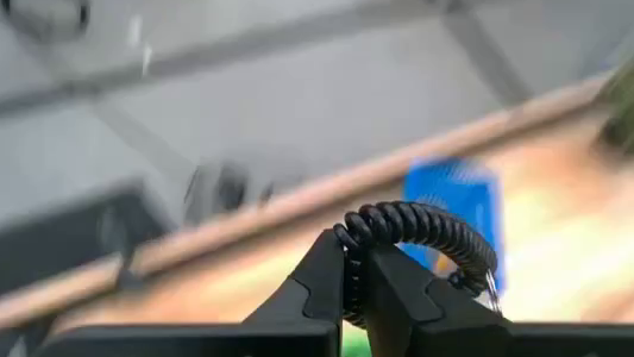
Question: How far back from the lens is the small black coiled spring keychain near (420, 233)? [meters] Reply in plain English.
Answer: It's 0.101 m away.

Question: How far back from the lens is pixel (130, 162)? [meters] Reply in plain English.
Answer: It's 1.420 m away.

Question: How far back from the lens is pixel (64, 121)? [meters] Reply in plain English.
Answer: It's 1.458 m away.

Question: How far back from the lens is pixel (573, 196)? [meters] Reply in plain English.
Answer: It's 0.568 m away.

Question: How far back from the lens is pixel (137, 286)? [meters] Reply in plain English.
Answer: It's 0.419 m away.

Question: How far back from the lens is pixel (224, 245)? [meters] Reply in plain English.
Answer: It's 0.462 m away.

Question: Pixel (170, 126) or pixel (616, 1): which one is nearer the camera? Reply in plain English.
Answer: Closer: pixel (170, 126)

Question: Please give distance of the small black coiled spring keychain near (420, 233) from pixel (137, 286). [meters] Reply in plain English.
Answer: They're about 0.403 m apart.

